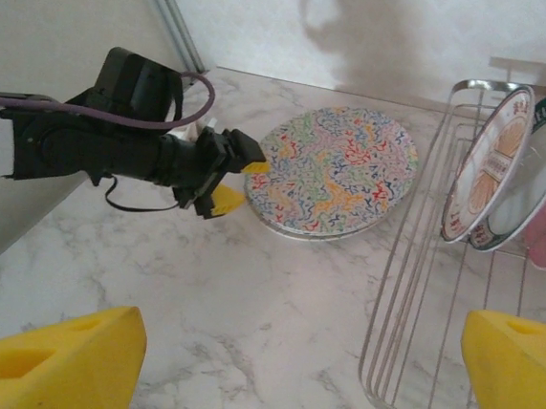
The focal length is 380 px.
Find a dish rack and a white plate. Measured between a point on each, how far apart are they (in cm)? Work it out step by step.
Dish rack: at (436, 280), depth ≈ 43.3 cm
White plate: at (491, 161), depth ≈ 41.8 cm
Gap in the image plane ≈ 14.8 cm
Depth gap = 43.3 − 41.8 = 1.5 cm
Straight-line distance = √(gap in the image plane² + depth gap²) = √(14.8² + 1.5²) = 14.9 cm
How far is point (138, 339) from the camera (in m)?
0.092
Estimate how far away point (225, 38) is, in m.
0.777
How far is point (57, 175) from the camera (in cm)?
32.6
